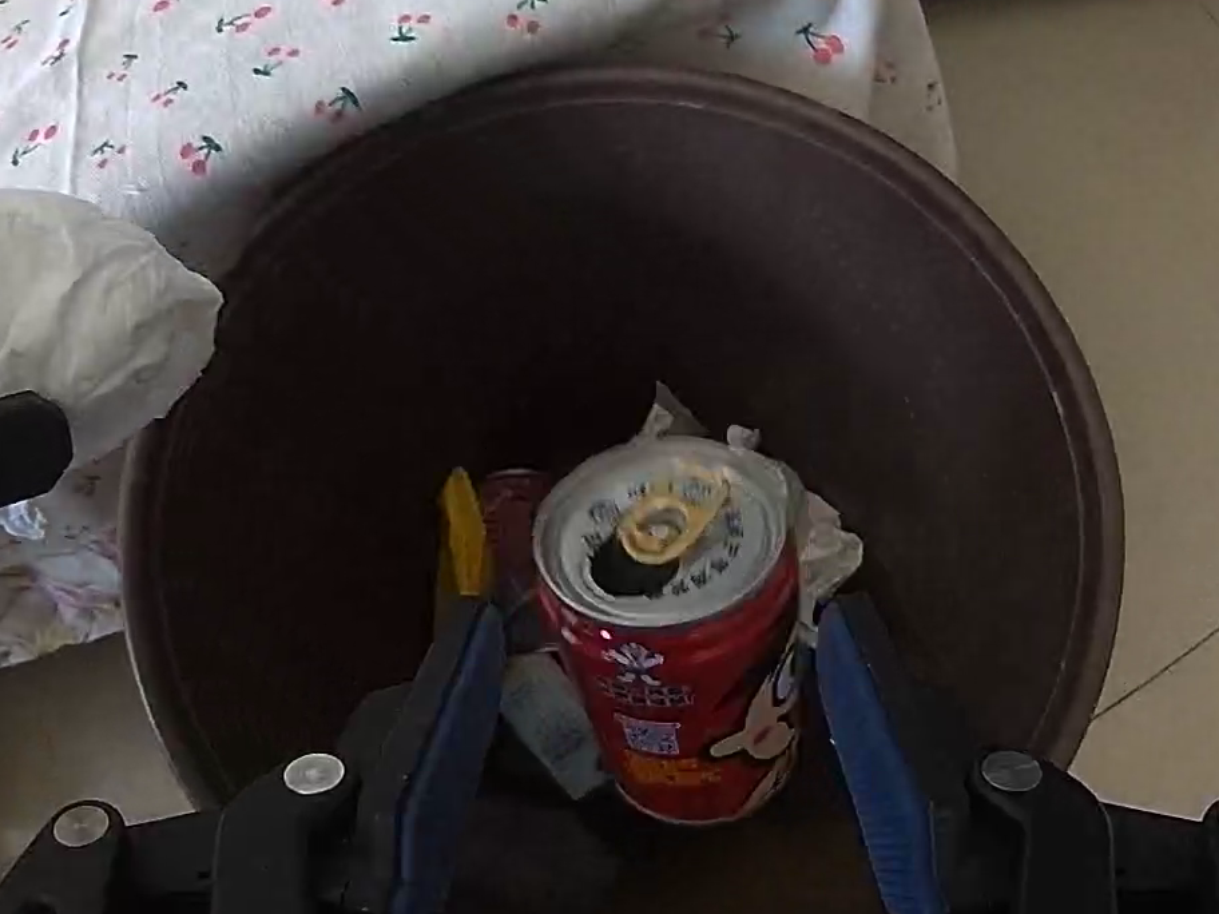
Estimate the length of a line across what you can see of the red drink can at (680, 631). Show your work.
Physical span ≈ 4.8 cm
Opposite edges: (560, 644), (795, 619)
Apparent span = sqrt((795 - 560)^2 + (644 - 619)^2) = 236 px
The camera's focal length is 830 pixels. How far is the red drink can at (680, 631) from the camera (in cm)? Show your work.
Depth = focal length * physical span / apparent span = 830 * 4.8 / 236 = 16.9 cm
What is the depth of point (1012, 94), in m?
0.60
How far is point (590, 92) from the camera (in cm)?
23.2
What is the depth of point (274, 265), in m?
0.22
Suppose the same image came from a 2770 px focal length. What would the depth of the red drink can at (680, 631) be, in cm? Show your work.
Depth = focal length * physical span / apparent span = 2770 * 4.8 / 236 = 56.3 cm
